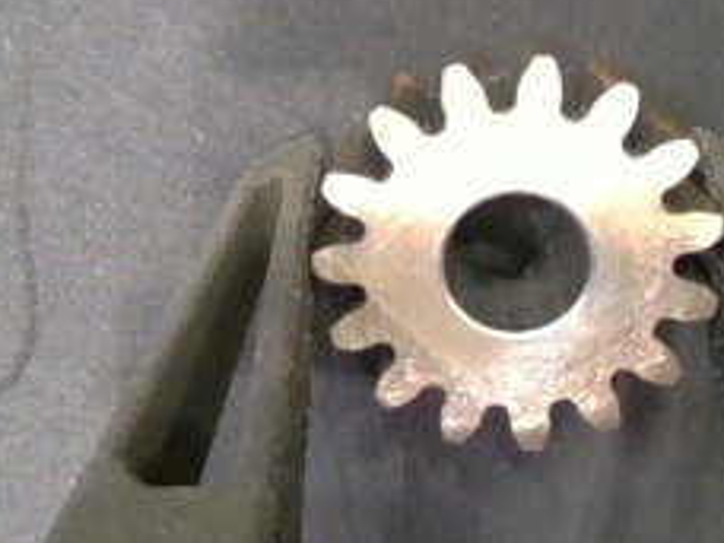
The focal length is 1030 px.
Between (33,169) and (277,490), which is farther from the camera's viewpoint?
(33,169)

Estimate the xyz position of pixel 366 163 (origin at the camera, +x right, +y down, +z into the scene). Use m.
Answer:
(0.001, -0.013, 0.119)

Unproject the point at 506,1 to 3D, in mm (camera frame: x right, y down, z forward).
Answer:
(17, -31, 117)

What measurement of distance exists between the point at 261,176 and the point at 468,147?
2.2 cm

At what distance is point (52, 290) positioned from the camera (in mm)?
137

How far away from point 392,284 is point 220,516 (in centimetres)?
4.4

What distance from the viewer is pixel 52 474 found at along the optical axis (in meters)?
0.146

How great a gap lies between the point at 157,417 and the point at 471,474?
0.065 meters

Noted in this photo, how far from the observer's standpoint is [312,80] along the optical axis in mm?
123

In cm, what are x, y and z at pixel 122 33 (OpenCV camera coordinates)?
(-2.9, -2.9, 12.4)

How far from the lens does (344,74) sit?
0.402 feet

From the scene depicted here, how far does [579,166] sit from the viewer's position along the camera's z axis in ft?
0.351

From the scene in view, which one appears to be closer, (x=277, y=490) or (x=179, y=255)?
(x=277, y=490)

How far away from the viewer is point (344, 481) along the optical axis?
0.141 meters

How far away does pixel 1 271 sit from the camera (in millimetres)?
137

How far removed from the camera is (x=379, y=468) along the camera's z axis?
13.9 centimetres

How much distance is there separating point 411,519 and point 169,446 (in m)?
0.066

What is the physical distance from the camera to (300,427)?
0.089 metres

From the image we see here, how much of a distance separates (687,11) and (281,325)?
0.062 meters

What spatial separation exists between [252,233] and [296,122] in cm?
2.5
